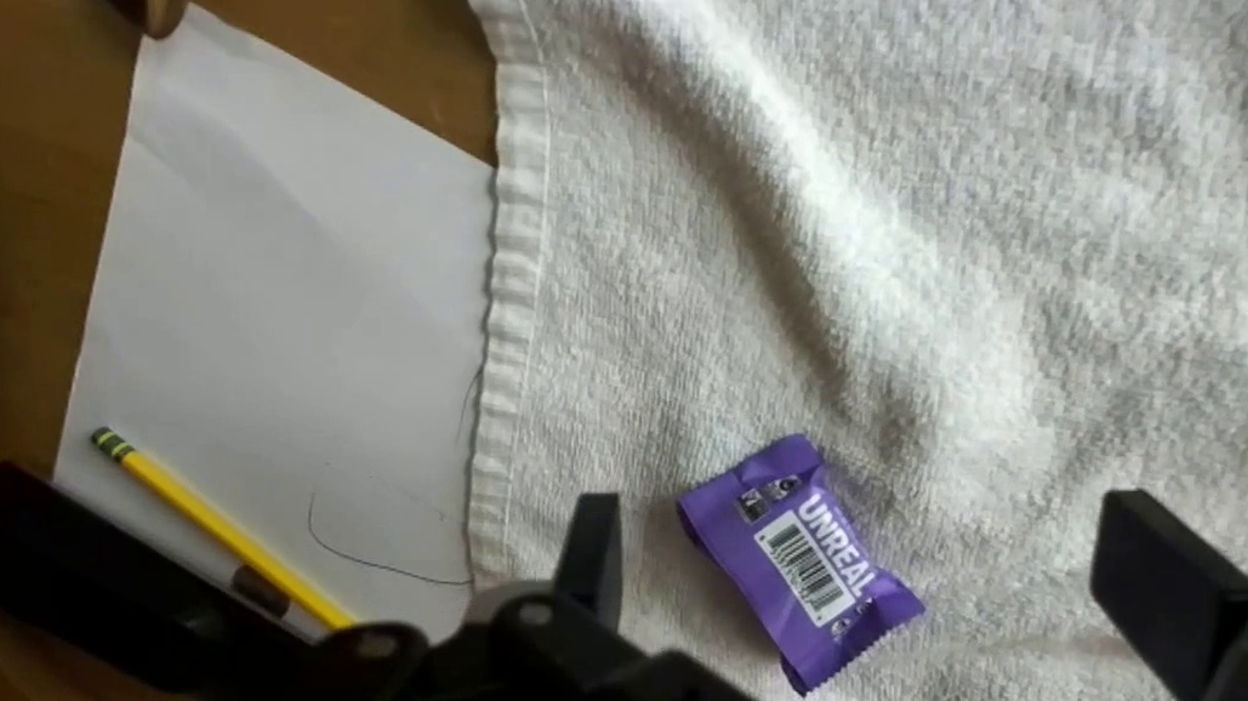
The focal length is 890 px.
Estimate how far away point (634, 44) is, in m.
0.236
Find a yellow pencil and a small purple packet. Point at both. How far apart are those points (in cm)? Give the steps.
Yellow pencil: pixel (117, 449), depth ≈ 32.9 cm
Small purple packet: pixel (764, 518), depth ≈ 26.1 cm
Gap across the image ≈ 23.5 cm
Depth gap = 32.9 − 26.1 = 6.8 cm
Total distance = √(gap across the image² + depth gap²) = √(23.5² + 6.8²) = 24.5 cm
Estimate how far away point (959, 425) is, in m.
0.245
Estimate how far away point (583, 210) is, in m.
0.261
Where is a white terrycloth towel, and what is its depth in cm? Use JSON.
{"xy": [1001, 224], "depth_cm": 23.3}
